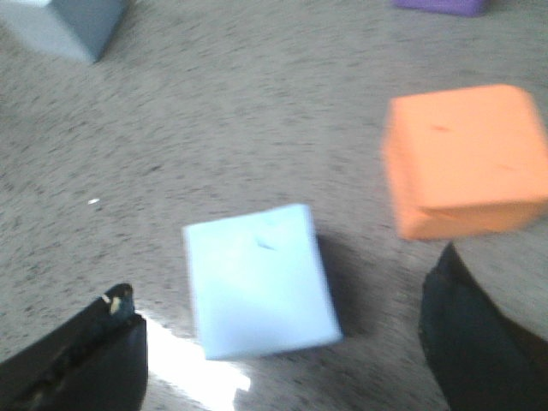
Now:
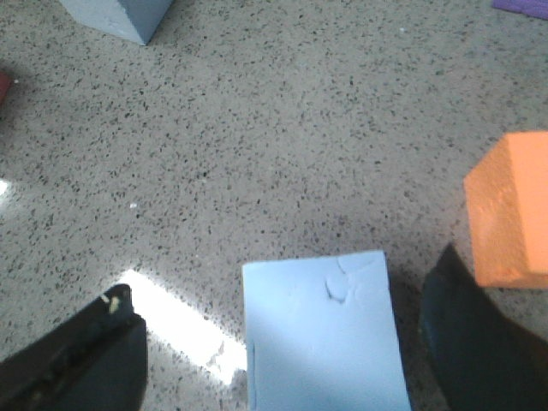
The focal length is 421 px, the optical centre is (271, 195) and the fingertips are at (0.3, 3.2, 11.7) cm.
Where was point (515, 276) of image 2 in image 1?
[424, 218]
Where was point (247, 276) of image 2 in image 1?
[192, 239]
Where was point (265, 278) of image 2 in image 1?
[206, 236]
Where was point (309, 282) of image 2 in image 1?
[243, 235]
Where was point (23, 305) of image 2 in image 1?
out of view
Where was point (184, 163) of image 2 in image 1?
[137, 160]
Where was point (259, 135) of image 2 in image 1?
[203, 130]
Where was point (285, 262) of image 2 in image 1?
[221, 221]
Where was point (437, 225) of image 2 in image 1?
[364, 192]
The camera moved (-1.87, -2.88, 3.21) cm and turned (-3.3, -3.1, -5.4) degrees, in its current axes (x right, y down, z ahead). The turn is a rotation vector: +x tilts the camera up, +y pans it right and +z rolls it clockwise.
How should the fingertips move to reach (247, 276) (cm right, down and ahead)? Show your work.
In image 1: (192, 239)
Lens distortion: small
Without the rotation = (192, 239) rotated by (3.3, 3.1, 5.4) degrees = (213, 208)
Shift in y = 208 − 276 = -68 px
Pixels from centre = 208 − 195 = 13 px
Depth = (focal length × move down − pixels from centre × move ahead) ÷ shift = (421 × (-2.88) − 13 × 3.21) ÷ (-68) = (-1212.48 − 41.73) ÷ (-68) = -1254.21 ÷ (-68) = 18.4 cm
Right of the camera = (x − centre x) × depth ÷ focal length = (247 − 271) × 18.4 ÷ 421 = -1.0 cm
Down from the camera = (y − centre y) × depth ÷ focal length = (276 − 195) × 18.4 ÷ 421 = 3.5 cm
Offset = (right, down, depth) − fingertips = (-1.0, 3.5, 18.4) − (0.3, 3.2, 11.7) = (-1.3, 0.3, 6.7) cm
Between the fingers? no
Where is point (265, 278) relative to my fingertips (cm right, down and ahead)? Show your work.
In image 1: (206, 236)
Lens distortion: small
Without the rotation = (206, 236) rotated by (3.3, 3.1, 5.4) degrees = (227, 206)
Shift in y = 206 − 278 = -72 px
Pixels from centre = 206 − 195 = 11 px
Depth = (focal length × move down − pixels from centre × move ahead) ÷ shift = (421 × (-2.88) − 11 × 3.21) ÷ (-72) = (-1212.48 − 35.31) ÷ (-72) = -1247.79 ÷ (-72) = 17.3 cm
Right of the camera = (x − centre x) × depth ÷ focal length = (265 − 271) × 17.3 ÷ 421 = -0.2 cm
Down from the camera = (y − centre y) × depth ÷ focal length = (278 − 195) × 17.3 ÷ 421 = 3.4 cm
Offset = (right, down, depth) − fingertips = (-0.2, 3.4, 17.3) − (0.3, 3.2, 11.7) = (-0.5, 0.2, 5.6) cm
Between the fingers? no
